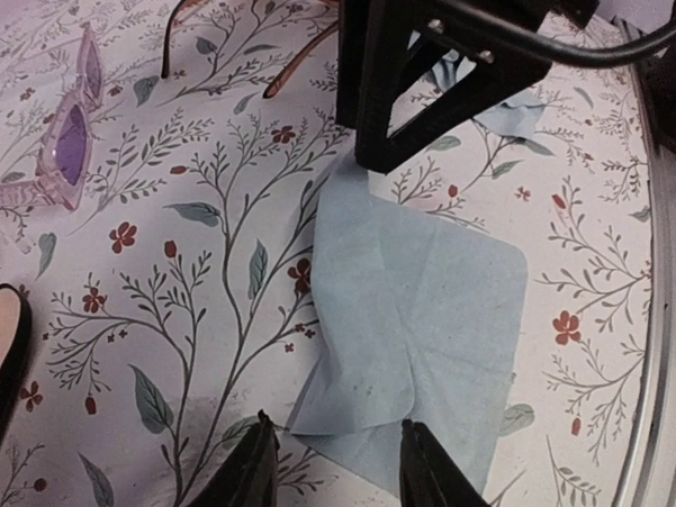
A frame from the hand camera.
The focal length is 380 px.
### Distance of pixel (89, 100) from the lens in m? Round it.
0.20 m

### Is pixel (652, 415) less than 0.36 m from the camera? Write 1 for yes and 0 for no.
1

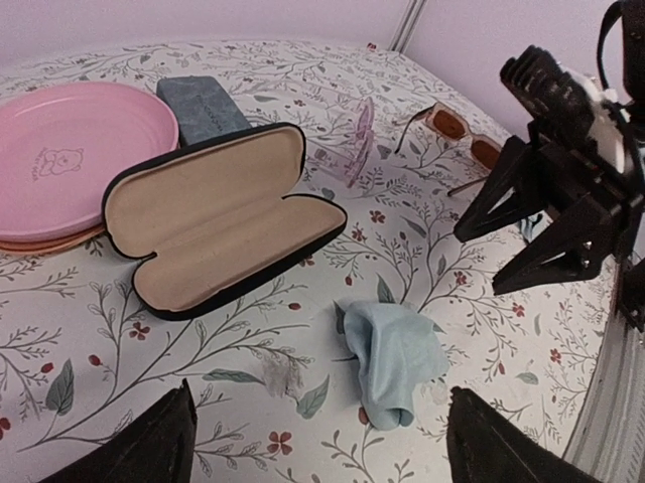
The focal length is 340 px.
### Distance of pixel (321, 181) from the lens in m? Round it.
0.32 m

### Is pixel (378, 102) less than 0.99 m from the camera? Write 1 for yes and 0 for no.
1

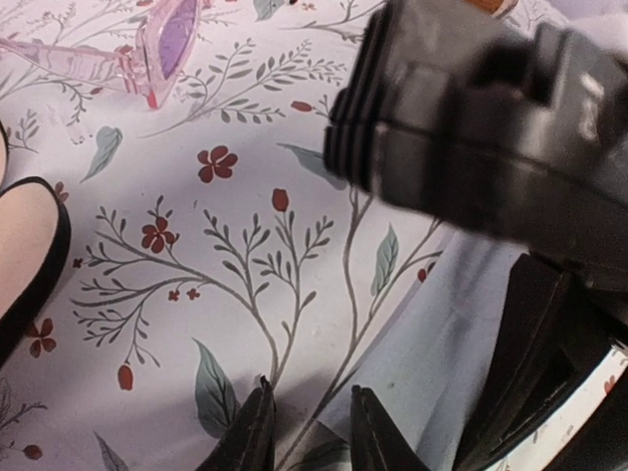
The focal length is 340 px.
### Distance of pixel (80, 93) from the lens in m? Round it.
0.13 m

### Is pixel (53, 44) less than 0.074 m from the camera? Write 1 for yes and 0 for no.
0

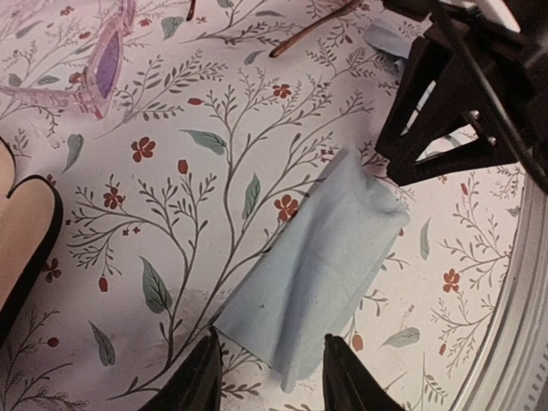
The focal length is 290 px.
### Distance of pixel (349, 66) from the lens in m? Round it.
0.22 m

### Is pixel (217, 315) less than 0.07 m from the camera? Write 1 for yes and 0 for no.
0

